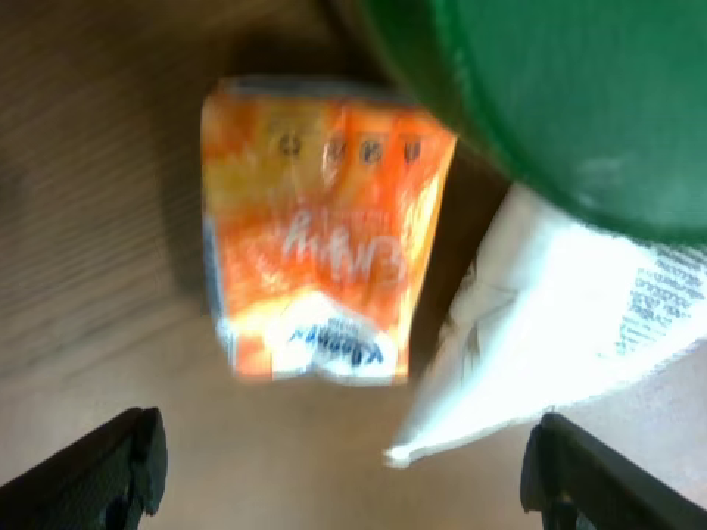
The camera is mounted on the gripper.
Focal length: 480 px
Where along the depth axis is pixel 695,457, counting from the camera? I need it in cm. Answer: 23.0 cm.
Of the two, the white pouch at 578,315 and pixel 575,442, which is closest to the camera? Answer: I'd say pixel 575,442.
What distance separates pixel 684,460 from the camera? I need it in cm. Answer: The camera is 23.0 cm from pixel 684,460.
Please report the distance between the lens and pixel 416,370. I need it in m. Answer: It's roughly 0.173 m from the lens.
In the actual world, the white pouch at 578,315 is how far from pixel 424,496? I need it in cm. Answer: Approximately 13.7 cm.
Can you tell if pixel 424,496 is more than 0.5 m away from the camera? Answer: No
